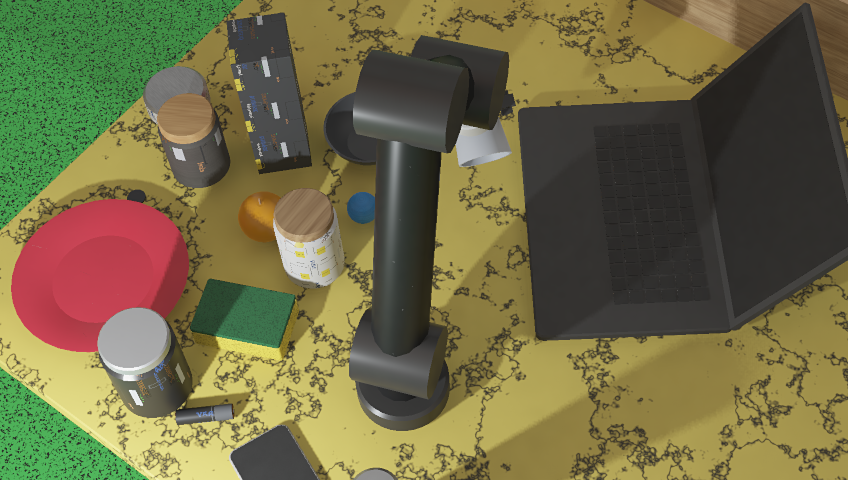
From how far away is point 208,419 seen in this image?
148.5cm

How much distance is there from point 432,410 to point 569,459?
162 millimetres

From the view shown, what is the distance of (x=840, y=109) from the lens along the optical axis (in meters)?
1.695

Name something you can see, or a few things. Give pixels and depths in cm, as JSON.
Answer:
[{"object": "laptop", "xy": [687, 199], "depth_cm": 161.6}, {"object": "sponge", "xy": [245, 319], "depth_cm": 152.4}]

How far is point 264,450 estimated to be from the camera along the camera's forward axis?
1.466m

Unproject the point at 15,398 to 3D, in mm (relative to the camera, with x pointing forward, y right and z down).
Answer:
(2245, -705, 274)

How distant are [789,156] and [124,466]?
123.2 cm

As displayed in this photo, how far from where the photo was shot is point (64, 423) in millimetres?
2216

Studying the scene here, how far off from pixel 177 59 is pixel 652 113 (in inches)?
49.38

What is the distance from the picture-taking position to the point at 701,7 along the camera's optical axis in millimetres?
1747

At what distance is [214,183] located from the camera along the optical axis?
5.468ft

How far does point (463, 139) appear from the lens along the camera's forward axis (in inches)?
60.96

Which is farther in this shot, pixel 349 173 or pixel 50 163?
pixel 50 163

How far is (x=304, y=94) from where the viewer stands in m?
1.747

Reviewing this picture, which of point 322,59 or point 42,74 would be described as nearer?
point 322,59

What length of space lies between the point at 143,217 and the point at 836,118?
2.760 feet

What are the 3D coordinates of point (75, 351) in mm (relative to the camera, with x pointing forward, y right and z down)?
(1534, -411, 132)

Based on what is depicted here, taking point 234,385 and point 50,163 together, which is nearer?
point 234,385
